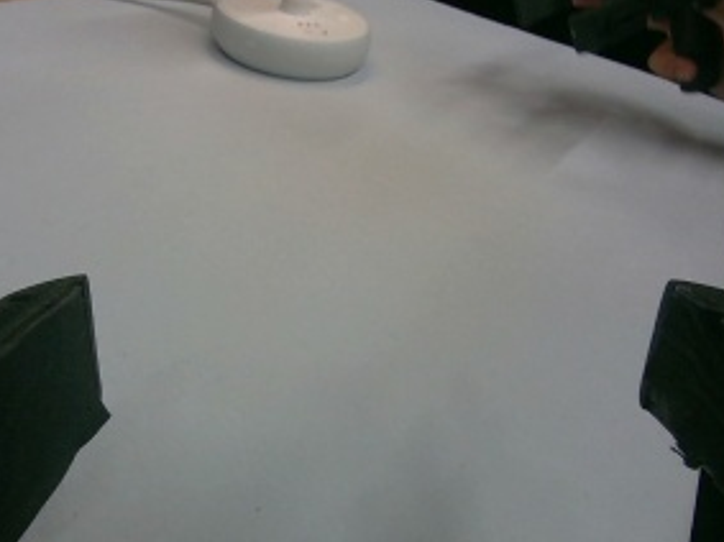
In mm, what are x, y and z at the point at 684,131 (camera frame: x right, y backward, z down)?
(257, -467, -112)

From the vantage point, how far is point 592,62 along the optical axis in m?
0.567

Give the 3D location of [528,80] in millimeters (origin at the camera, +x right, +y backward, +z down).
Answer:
(141, -488, -163)

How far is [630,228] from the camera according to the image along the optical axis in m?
0.323

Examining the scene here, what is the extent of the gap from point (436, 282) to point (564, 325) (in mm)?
57

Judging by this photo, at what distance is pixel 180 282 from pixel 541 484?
0.483 ft

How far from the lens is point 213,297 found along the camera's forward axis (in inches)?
8.36

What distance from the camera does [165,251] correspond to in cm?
22.6

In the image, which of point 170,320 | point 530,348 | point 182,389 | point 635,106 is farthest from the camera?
point 635,106

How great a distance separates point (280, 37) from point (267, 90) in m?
0.038

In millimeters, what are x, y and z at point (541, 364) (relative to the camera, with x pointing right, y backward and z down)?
(70, -223, 37)

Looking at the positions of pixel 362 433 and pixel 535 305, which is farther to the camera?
pixel 535 305

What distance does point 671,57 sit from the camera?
1.304 feet

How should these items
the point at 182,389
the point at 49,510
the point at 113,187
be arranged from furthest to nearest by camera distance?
the point at 113,187
the point at 182,389
the point at 49,510

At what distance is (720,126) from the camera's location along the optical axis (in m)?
0.492

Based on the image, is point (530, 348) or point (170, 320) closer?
point (170, 320)

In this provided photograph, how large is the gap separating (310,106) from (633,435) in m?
0.262

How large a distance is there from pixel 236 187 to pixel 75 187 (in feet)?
0.244

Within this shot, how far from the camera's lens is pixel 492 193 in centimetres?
32.3

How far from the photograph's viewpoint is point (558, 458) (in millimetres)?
190

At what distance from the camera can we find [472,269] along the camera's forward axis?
262 mm

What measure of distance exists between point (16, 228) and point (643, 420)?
0.256 meters
